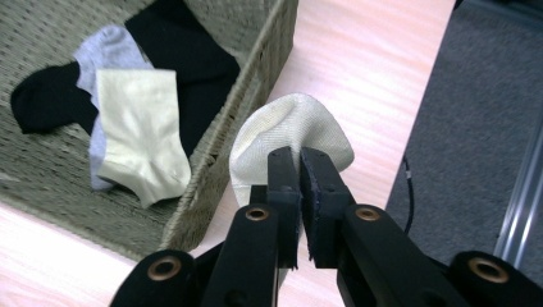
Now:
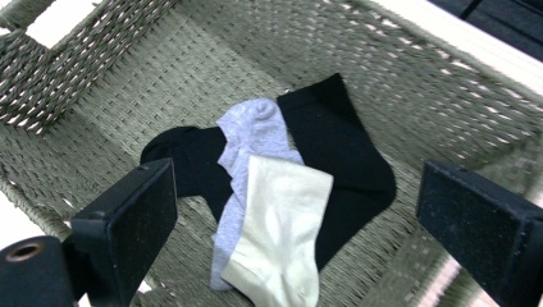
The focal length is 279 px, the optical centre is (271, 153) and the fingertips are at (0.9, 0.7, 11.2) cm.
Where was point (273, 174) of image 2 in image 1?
[122, 80]
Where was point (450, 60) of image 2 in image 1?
out of view
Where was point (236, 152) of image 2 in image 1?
[93, 75]
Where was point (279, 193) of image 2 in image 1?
[132, 96]
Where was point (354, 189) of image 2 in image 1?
[203, 81]
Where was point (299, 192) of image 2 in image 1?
[149, 91]
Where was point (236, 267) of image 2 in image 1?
[108, 164]
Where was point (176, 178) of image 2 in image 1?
[47, 112]
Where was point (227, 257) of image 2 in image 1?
[101, 161]
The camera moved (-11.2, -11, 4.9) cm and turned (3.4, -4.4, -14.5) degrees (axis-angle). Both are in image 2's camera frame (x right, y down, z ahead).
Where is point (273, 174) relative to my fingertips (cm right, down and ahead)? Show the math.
Same point in image 1: (122, 80)
Lens distortion: small
Without the rotation = (122, 80) rotated by (-3.4, 4.4, 14.5) degrees = (170, 69)
Shift in y = 69 − 174 = -105 px
Pixels from centre = 69 − 153 = -84 px
Depth = (focal length × move down − pixels from centre × move ahead) / shift = (279 × (-11) − (-84) × 4.9) / (-105) = (-3069 − (-411.6)) / (-105) = -2657.4 / (-105) = 25.3 cm
Right of the camera = (x − centre x) × depth / focal length = (273 − 271) × 25.3 / 279 = 0.2 cm
Down from the camera = (y − centre y) × depth / focal length = (174 − 153) × 25.3 / 279 = 1.9 cm
Offset = (right, down, depth) − fingertips = (0.2, 1.9, 25.3) − (0.9, 0.7, 11.2) = (-0.7, 1.2, 14.1) cm
Is that point where the fingertips would close? no
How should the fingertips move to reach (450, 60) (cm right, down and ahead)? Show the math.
Same point in image 1: out of view, so can't triangulate
Depth ≈ 19.0 cm
Right of the camera = (x − centre x) × depth / focal length = (450 − 271) × 19.0 / 279 = 12.2 cm
Down from the camera = (y − centre y) × depth / focal length = (60 − 153) × 19.0 / 279 = -6.3 cm
Offset = (right, down, depth) − fingertips = (12.2, -6.3, 19.0) − (0.9, 0.7, 11.2) = (11.3, -7.0, 7.8) cm
Is that point where the fingertips would close? no
